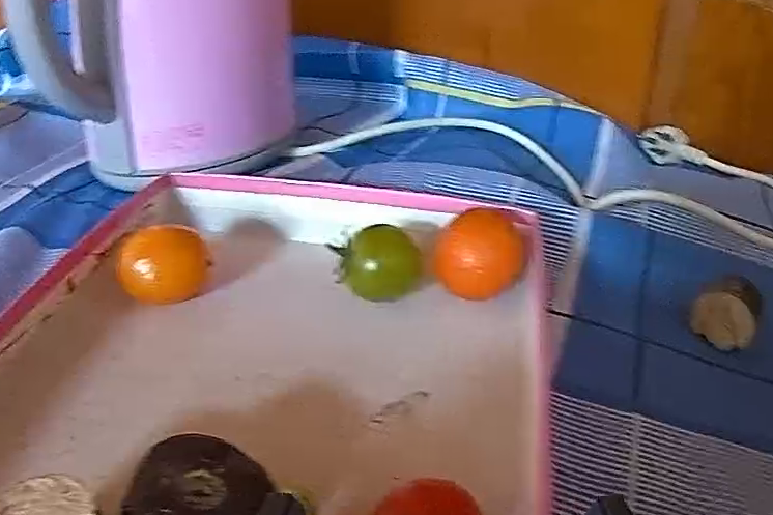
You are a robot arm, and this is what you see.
direction to move the pink kettle near column 180, row 68 to reach the green tomato near column 382, row 265, left or right: right
To place the pink kettle near column 180, row 68 at the orange fruit near column 480, row 251, the robot would have to move it horizontally to the right in the image.
The pink kettle near column 180, row 68 is the target; the vertical direction the pink tray near column 347, row 396 needs to travel in the image is up.
Moving the pink kettle near column 180, row 68 over to the pink tray near column 347, row 396 requires a horizontal shift in the frame to the right.
The way the orange fruit near column 480, row 251 must go, vertically in the frame, to land at the pink tray near column 347, row 396 is down.
In image terms, the vertical direction the green tomato near column 382, row 265 must move to reach the pink tray near column 347, row 396 is down.
